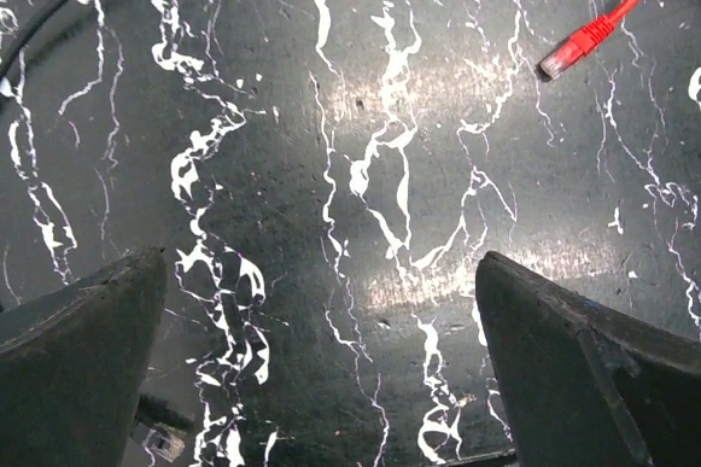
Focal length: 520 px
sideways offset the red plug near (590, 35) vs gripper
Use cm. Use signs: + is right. 15.4
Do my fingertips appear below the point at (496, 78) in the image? yes
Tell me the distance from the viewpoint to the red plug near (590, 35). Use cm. 29.9
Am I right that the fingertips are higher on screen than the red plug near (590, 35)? no
